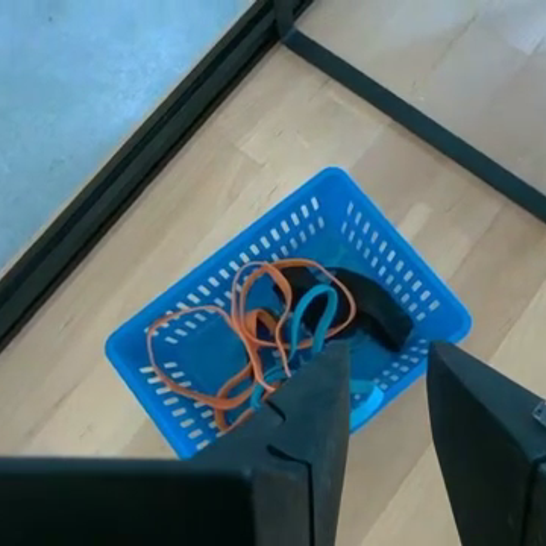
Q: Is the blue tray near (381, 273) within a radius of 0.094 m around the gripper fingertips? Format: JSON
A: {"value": false}
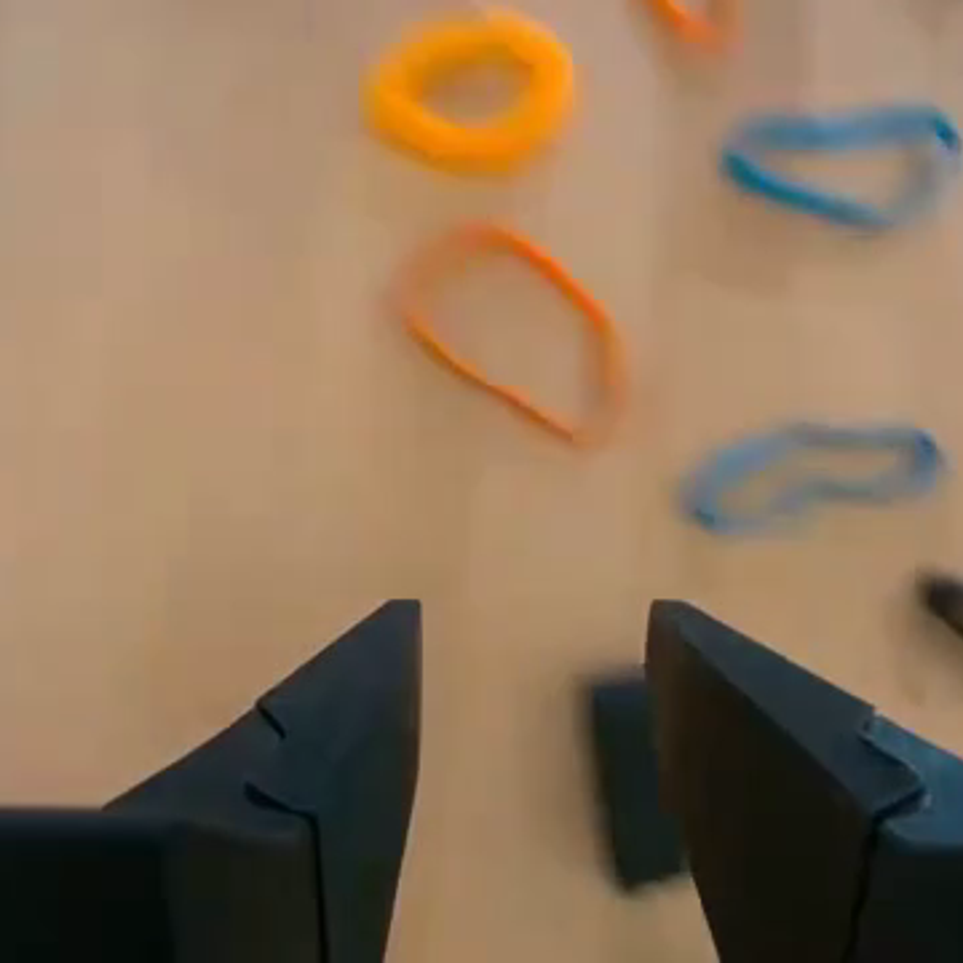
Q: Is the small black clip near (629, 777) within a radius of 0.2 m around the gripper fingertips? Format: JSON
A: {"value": true}
